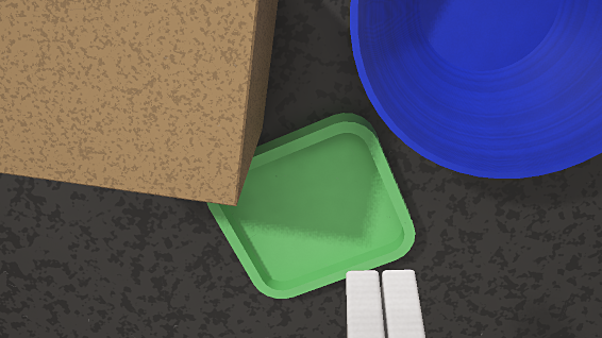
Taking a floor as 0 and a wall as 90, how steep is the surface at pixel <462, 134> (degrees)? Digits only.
58
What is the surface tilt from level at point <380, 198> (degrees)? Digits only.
0
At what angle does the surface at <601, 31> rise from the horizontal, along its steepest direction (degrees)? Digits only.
55
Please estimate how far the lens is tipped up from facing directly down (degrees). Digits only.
24
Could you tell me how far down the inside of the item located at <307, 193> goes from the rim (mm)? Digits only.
9
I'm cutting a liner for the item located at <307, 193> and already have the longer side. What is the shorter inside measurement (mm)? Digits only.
79
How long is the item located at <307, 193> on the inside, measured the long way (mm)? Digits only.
88
